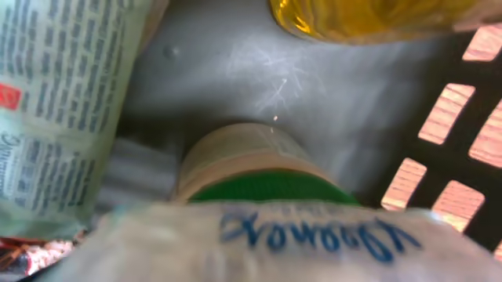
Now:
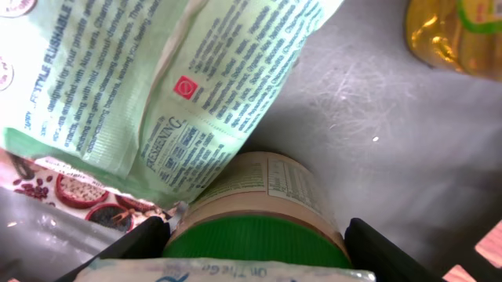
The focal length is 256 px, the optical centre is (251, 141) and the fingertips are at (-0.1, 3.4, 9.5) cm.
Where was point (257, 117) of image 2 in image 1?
[107, 113]
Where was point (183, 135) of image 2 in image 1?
[26, 152]
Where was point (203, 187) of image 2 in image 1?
[80, 204]
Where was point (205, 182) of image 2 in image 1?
[78, 197]
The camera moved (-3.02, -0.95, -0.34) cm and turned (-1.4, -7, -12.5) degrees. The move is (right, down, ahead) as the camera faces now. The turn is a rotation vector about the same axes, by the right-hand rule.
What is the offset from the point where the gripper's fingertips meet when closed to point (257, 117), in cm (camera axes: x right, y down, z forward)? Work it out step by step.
Match in image 1: (107, 113)
Lens distortion: small
With the camera's turn undone = (107, 113) rotated by (1.4, 7, 12.5) degrees = (154, 83)
Shift in x = 154 - 257 = -103 px
Pixels from centre = 154 - 251 = -97 px
Depth = (focal length · move right - pixels from centre · move ahead) / shift = (256 · (-3.02) - (-97) · (-0.34)) / (-103) = (-773.12 - 32.98) / (-103) = -806.1 / (-103) = 7.8 cm
Right of the camera = (x - centre x) · depth / focal length = (257 - 251) · 7.8 / 256 = 0.2 cm
Down from the camera = (y - centre y) · depth / focal length = (117 - 141) · 7.8 / 256 = -0.7 cm
From the fingertips = (right, down, depth) - fingertips = (0.2, -0.7, 7.8) - (-0.1, 3.4, 9.5) = (0.3, -4.1, -1.7) cm
Is that point where the fingertips would close? no
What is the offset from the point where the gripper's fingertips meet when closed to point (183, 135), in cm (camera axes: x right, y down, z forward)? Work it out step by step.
Match in image 1: (26, 152)
Lens distortion: small
With the camera's turn undone = (26, 152) rotated by (1.4, 7, 12.5) degrees = (79, 104)
Shift in x = 79 - 183 = -104 px
Pixels from centre = 79 - 251 = -172 px
Depth = (focal length · move right - pixels from centre · move ahead) / shift = (256 · (-3.02) - (-172) · (-0.34)) / (-104) = (-773.12 - 58.48) / (-104) = -831.6 / (-104) = 8.0 cm
Right of the camera = (x - centre x) · depth / focal length = (183 - 251) · 8.0 / 256 = -2.1 cm
Down from the camera = (y - centre y) · depth / focal length = (135 - 141) · 8.0 / 256 = -0.2 cm
From the fingertips = (right, down, depth) - fingertips = (-2.1, -0.2, 8.0) - (-0.1, 3.4, 9.5) = (-2.0, -3.6, -1.5) cm
Is that point where the fingertips would close? no
